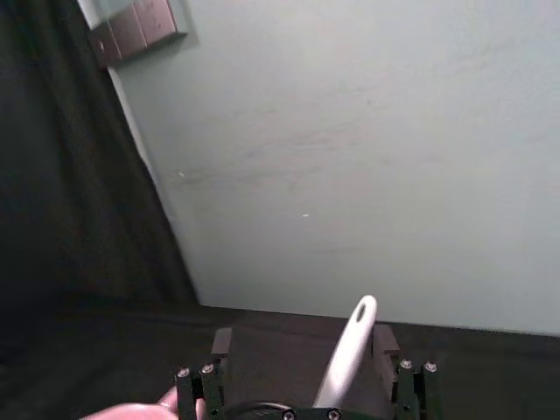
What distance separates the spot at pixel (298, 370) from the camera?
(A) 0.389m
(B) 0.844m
A
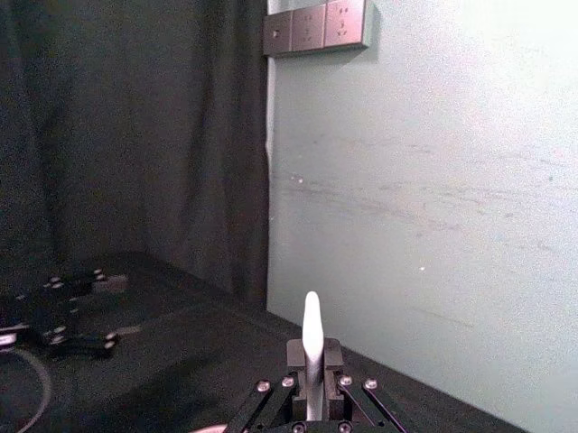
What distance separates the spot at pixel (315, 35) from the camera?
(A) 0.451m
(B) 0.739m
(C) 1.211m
B
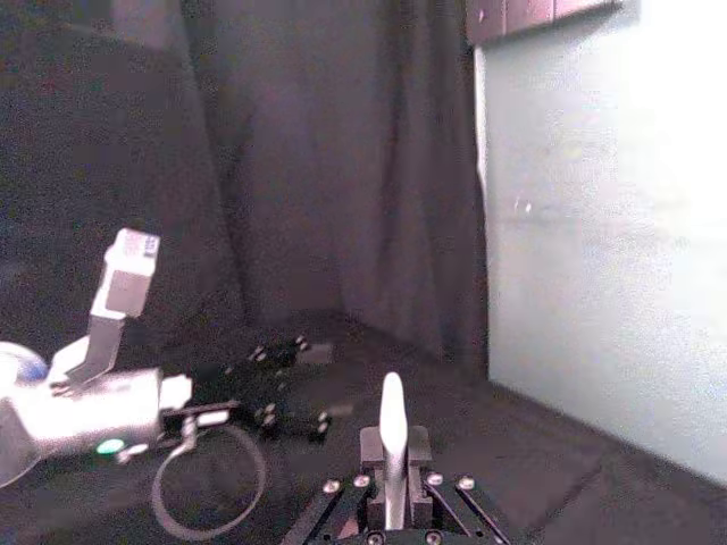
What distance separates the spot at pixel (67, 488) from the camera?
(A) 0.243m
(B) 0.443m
B
